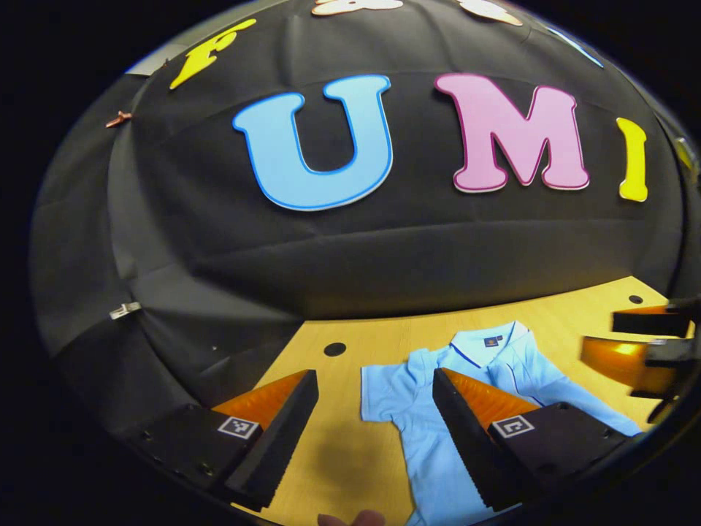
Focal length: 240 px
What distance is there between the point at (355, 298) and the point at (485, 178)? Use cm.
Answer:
39.9 cm
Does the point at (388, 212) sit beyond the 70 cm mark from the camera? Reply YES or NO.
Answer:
NO
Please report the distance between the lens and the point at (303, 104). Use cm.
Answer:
32.9 cm
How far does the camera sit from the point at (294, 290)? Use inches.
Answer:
21.5 in
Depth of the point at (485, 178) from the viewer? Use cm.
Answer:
32.9 cm
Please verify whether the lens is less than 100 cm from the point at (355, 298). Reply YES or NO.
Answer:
YES
